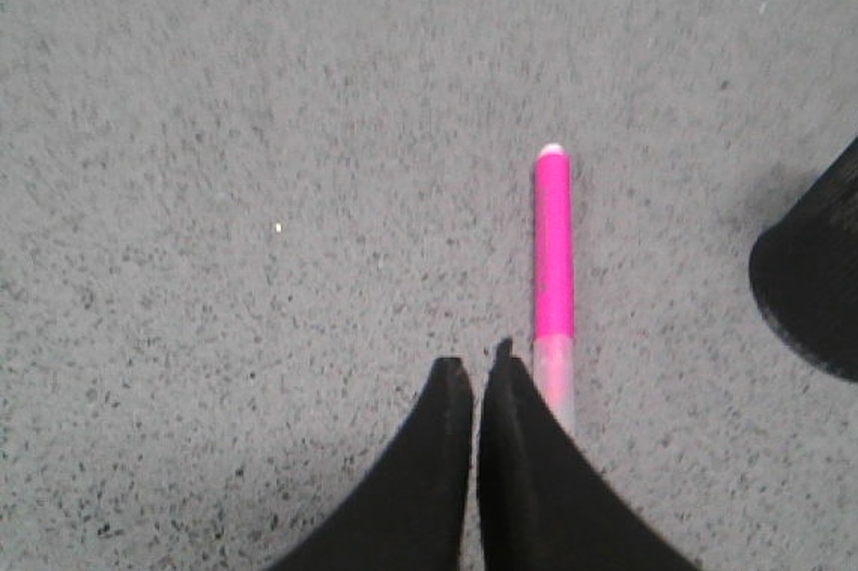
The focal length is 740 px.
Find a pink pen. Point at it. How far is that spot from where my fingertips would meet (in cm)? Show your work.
Where the fingertips would meet: at (479, 410), depth ~ 11.6 cm
Pink pen: at (552, 169), depth ~ 32.8 cm
Ahead = object depth - fingertip depth = 32.8 - 11.6 = 21.2 cm
Right of the fingertips ~ 3.2 cm
Down from the fingertips ~ -4.7 cm
Total distance = sqrt(ahead**2 + right**2 + down**2) = sqrt(21.2**2 + 3.2**2 + (-4.7)**2) = 21.9 cm
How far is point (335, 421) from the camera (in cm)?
25.9
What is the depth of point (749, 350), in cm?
30.7
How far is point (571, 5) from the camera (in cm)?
41.9
